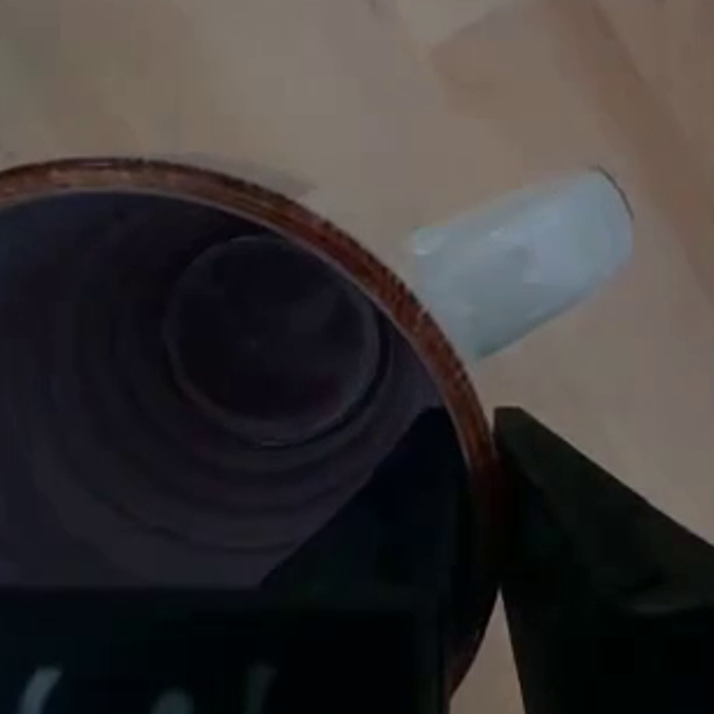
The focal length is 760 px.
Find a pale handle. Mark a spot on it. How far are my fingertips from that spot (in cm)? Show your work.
Where the fingertips would meet: pixel (485, 450), depth ≈ 11.0 cm
Pale handle: pixel (516, 267), depth ≈ 19.8 cm
Ahead = object depth - fingertip depth = 19.8 - 11.0 = 8.8 cm
Right of the fingertips ≈ 1.6 cm
Down from the fingertips ≈ -3.2 cm
Straight-line distance = √(ahead² + right² + down²) = √(8.8² + 1.6² + (-3.2)²) = 9.5 cm
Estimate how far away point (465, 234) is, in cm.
19.7
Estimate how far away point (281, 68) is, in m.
0.194
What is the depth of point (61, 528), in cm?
11.8
